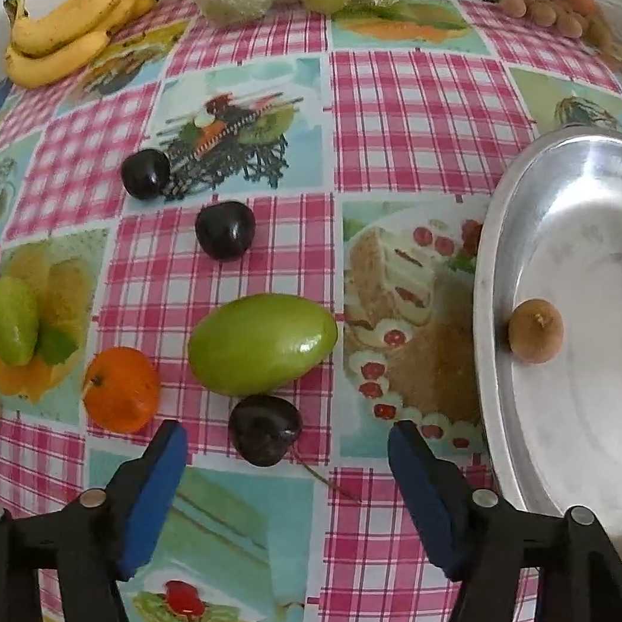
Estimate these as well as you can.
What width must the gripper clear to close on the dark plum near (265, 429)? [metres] around 0.026 metres
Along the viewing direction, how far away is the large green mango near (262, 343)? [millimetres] around 126 millimetres
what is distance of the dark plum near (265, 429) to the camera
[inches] around 5.1 inches
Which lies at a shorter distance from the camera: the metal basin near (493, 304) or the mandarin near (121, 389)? the metal basin
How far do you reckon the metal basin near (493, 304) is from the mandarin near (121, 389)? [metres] around 0.144 metres
